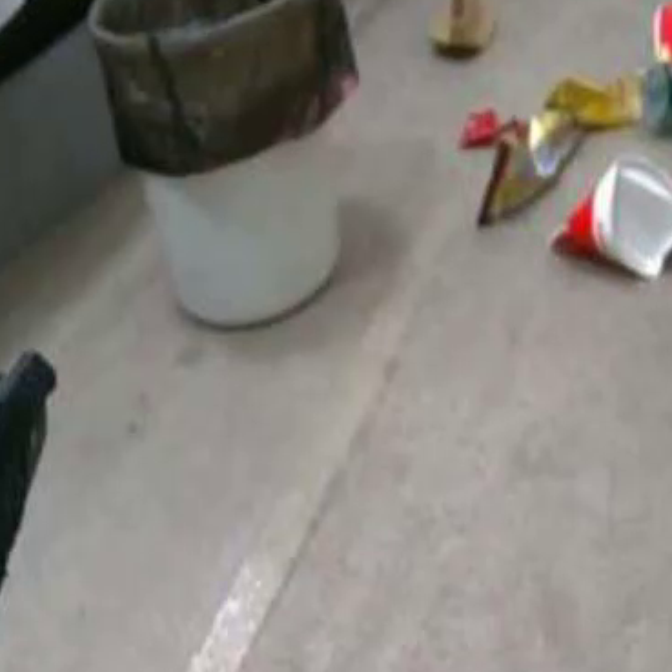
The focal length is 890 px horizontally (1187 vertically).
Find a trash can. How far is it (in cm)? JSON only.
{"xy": [223, 40], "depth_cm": 82.4}
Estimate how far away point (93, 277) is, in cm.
111.3
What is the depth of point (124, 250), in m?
1.144
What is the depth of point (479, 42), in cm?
138.4
